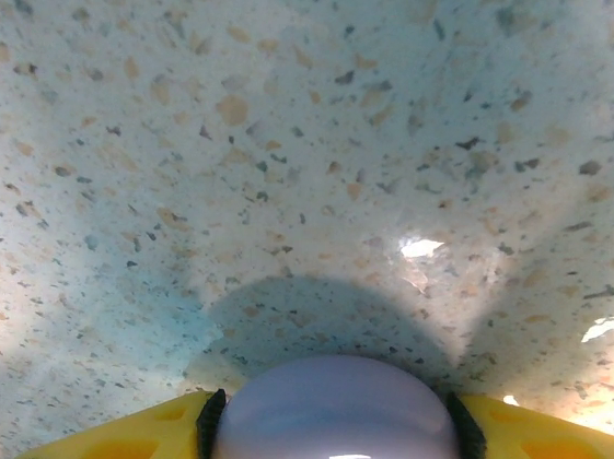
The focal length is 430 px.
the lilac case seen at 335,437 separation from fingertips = 2.1 centimetres
